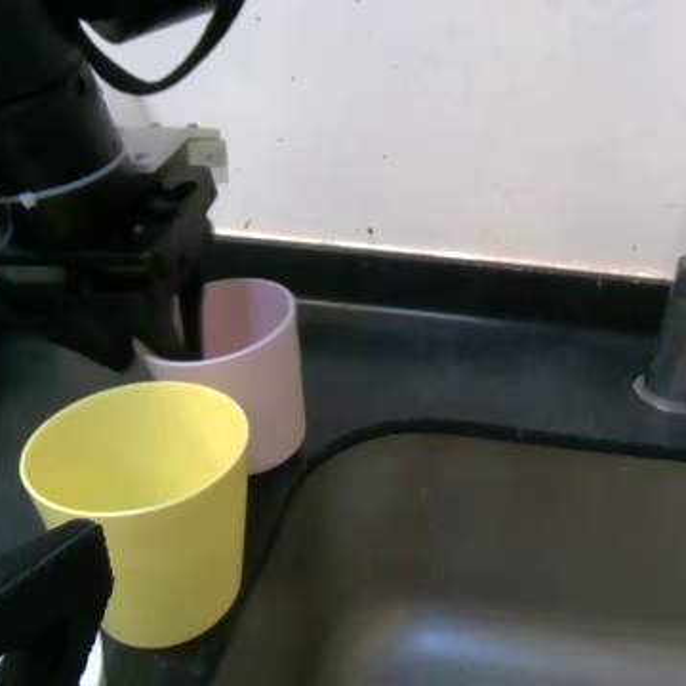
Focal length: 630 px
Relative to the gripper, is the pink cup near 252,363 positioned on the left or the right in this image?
left
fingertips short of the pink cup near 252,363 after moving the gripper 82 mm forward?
yes
